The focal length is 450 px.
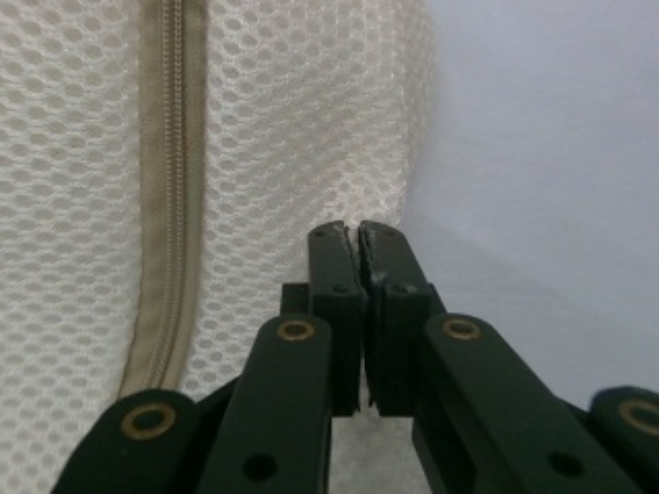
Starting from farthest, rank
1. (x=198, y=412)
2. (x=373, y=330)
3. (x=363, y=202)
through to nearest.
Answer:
(x=363, y=202) > (x=373, y=330) > (x=198, y=412)

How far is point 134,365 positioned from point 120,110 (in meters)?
0.068

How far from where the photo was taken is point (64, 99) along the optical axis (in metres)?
0.111

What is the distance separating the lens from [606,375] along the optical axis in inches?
4.23

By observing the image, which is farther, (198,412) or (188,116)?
(188,116)

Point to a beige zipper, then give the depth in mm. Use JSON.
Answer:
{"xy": [163, 186], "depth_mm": 119}

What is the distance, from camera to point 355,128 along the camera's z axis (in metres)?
0.116

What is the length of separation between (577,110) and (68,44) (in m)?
0.140

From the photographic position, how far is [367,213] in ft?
0.369

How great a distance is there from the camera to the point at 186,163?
0.386 ft

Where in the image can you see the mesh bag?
(15,206)

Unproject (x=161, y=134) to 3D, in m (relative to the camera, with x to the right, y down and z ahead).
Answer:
(-0.044, -0.030, 0.118)

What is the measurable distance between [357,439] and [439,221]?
0.062 metres

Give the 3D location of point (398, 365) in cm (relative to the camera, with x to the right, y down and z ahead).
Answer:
(1.2, 2.1, 7.9)

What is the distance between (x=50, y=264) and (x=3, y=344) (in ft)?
0.076

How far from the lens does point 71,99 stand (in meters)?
0.112

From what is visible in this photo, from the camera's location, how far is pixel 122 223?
0.399 feet

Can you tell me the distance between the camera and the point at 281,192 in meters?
0.118

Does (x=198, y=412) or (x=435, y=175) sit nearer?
(x=198, y=412)
